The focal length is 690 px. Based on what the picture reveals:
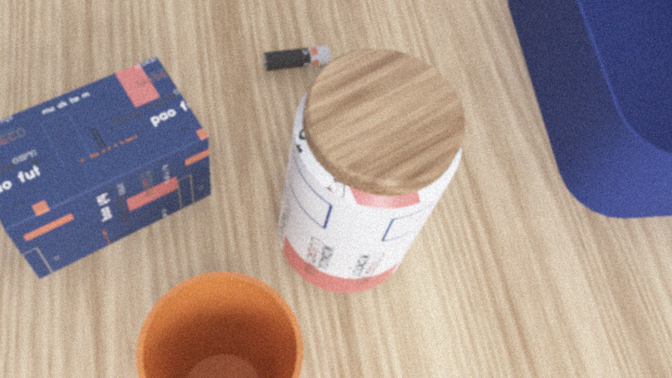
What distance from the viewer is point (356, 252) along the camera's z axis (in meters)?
0.391

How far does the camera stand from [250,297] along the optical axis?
35.2cm

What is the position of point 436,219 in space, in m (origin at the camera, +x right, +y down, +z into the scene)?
(0.072, 0.022, 0.494)

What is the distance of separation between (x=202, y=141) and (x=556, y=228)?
26.3 centimetres

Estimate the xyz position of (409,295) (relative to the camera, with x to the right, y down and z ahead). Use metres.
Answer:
(0.049, 0.072, 0.465)

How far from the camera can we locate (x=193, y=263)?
45.4cm

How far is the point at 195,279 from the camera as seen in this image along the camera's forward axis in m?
0.336

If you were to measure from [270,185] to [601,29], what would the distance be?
323mm

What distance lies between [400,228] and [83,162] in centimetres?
18.3

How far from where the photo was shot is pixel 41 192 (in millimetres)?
379

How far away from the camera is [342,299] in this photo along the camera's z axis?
45.7 centimetres

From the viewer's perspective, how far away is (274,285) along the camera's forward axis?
45.5 cm

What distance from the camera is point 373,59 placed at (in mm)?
357

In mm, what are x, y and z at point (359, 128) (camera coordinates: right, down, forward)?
(11, -29, 336)

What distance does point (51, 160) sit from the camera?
1.274 feet
